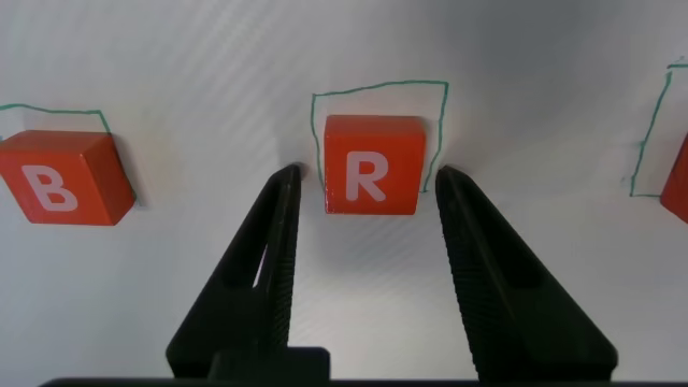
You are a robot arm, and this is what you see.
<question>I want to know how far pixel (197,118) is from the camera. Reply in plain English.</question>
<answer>The camera sees pixel (197,118) at a depth of 11.3 centimetres.</answer>
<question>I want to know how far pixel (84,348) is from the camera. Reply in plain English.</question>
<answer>The camera sees pixel (84,348) at a depth of 18.5 centimetres.</answer>
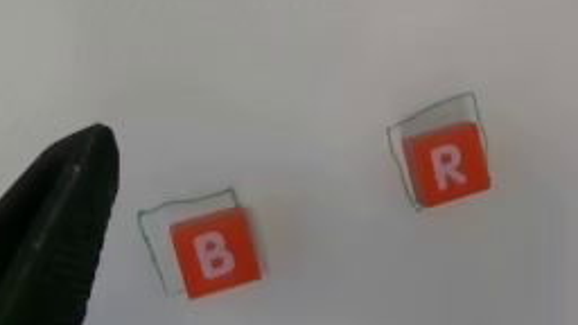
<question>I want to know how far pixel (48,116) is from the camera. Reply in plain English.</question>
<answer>The camera sees pixel (48,116) at a depth of 28.7 centimetres.</answer>
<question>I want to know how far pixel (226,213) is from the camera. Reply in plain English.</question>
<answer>The camera sees pixel (226,213) at a depth of 29.1 centimetres.</answer>
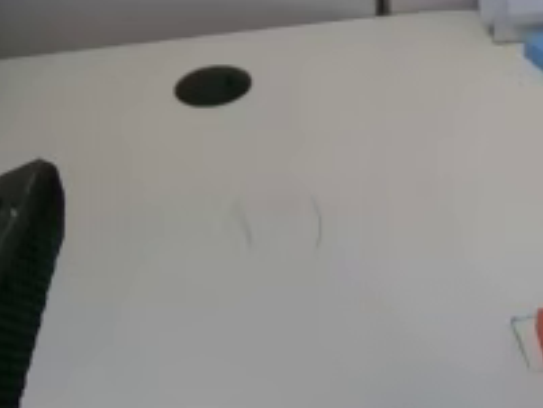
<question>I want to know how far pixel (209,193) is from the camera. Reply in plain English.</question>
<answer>The camera sees pixel (209,193) at a depth of 56.6 centimetres.</answer>
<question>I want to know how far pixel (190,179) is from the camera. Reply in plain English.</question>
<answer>The camera sees pixel (190,179) at a depth of 58.2 centimetres.</answer>
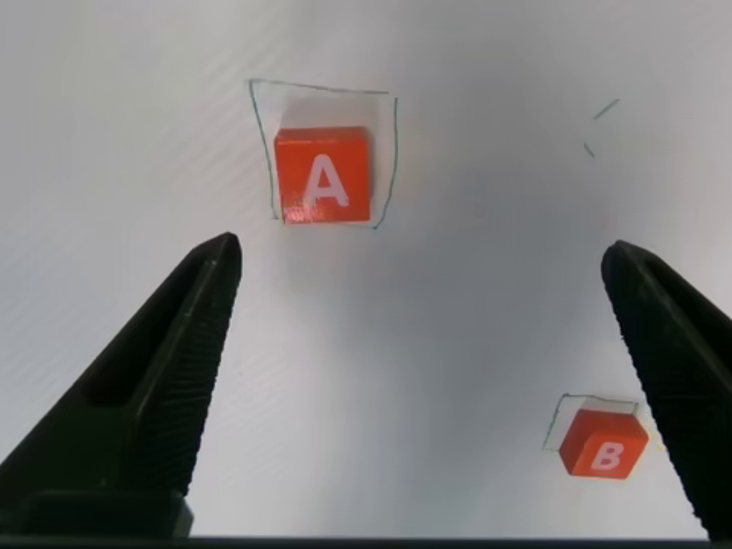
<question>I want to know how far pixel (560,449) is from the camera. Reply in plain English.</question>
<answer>The camera sees pixel (560,449) at a depth of 24.5 centimetres.</answer>
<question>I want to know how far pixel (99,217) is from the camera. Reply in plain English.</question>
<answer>The camera sees pixel (99,217) at a depth of 18.3 centimetres.</answer>
